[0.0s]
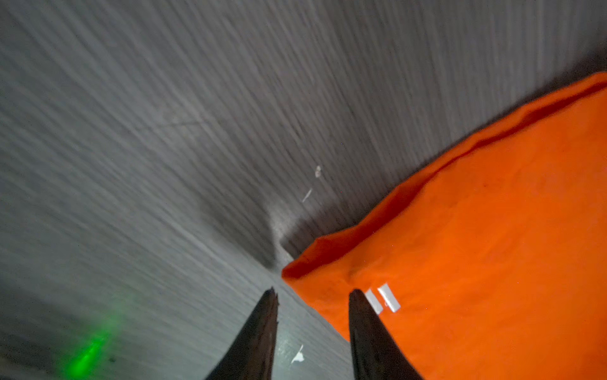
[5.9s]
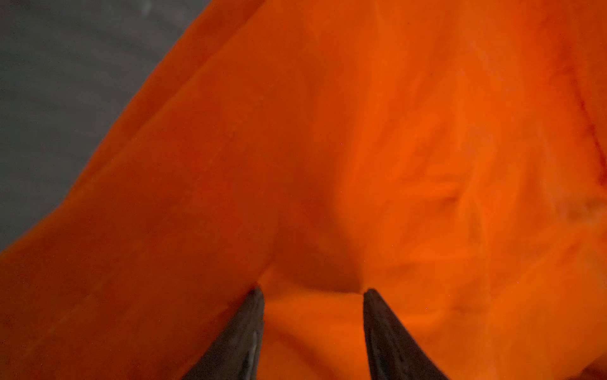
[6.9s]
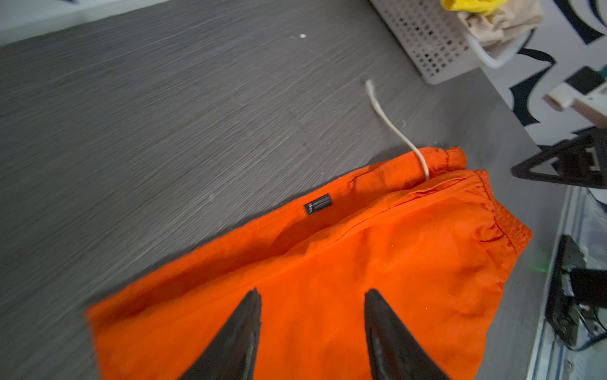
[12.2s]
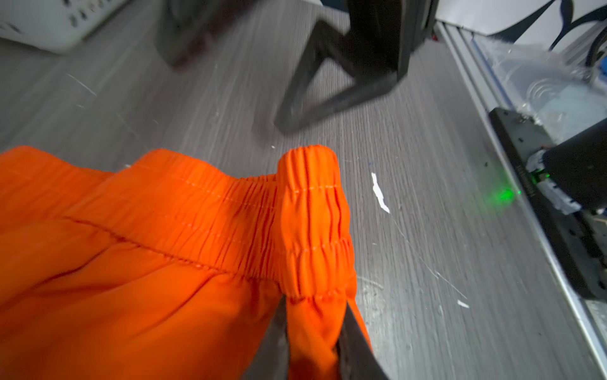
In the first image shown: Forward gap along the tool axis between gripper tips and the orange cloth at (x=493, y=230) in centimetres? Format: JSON {"answer_cm": 2.4}
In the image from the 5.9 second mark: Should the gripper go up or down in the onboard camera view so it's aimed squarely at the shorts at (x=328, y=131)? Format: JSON {"answer": "up"}
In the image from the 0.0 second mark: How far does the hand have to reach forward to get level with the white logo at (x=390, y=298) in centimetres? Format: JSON {"answer_cm": 1.6}
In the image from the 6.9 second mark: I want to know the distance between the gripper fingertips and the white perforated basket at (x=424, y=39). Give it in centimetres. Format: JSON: {"answer_cm": 43.2}
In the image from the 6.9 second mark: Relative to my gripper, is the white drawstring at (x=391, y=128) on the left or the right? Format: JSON {"answer": "right"}
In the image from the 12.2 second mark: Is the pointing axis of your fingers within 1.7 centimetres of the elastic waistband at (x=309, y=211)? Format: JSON {"answer": false}
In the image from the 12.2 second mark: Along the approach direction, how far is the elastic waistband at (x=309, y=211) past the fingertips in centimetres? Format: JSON {"answer_cm": 0.6}
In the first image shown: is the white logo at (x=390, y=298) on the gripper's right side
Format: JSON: {"answer": true}
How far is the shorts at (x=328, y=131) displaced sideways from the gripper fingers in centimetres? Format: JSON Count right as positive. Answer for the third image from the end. {"right_cm": 0.9}
